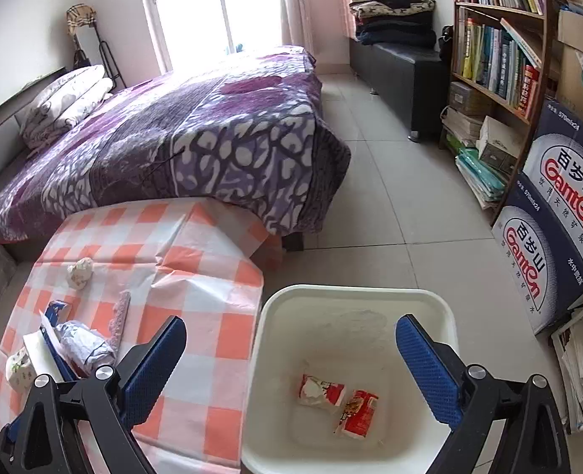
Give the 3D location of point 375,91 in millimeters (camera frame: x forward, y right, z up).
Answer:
(1363, 516, 908)

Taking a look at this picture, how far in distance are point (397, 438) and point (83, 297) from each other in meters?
0.565

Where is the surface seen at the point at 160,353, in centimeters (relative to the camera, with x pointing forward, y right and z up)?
(8.2, -5.0, -4.4)

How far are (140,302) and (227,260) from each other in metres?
0.143

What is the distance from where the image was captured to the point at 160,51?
71.95 inches

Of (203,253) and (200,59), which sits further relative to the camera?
(200,59)

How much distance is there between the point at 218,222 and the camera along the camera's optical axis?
18.44 inches

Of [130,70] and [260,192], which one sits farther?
[130,70]

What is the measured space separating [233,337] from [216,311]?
4.3 cm

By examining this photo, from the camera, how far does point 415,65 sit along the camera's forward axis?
73.9cm

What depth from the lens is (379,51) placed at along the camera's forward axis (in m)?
1.082

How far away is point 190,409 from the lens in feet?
0.705

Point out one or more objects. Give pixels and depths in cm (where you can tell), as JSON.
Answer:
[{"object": "bookshelf", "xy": [498, 69]}, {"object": "bed", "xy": [192, 140], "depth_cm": 45.5}]

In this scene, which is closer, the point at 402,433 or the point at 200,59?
the point at 402,433

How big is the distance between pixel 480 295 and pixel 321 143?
53.4 centimetres

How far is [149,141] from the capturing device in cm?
47.4

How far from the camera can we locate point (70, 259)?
0.377m

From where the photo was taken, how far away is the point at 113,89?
1925 millimetres
